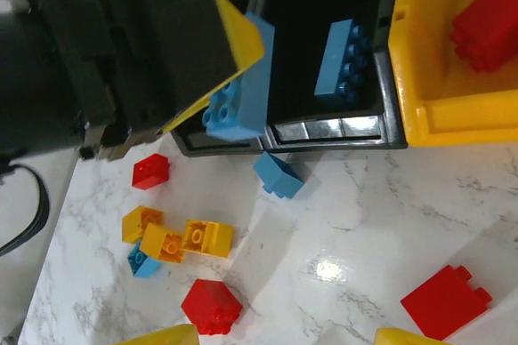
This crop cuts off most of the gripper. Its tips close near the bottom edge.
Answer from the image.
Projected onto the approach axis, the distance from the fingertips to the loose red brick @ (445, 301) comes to 94 mm.
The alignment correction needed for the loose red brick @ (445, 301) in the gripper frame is 92 mm to the right and 63 mm down.
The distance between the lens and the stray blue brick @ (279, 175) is 284 mm.
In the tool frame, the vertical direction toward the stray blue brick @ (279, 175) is down.
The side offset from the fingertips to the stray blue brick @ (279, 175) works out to 7 mm to the left.
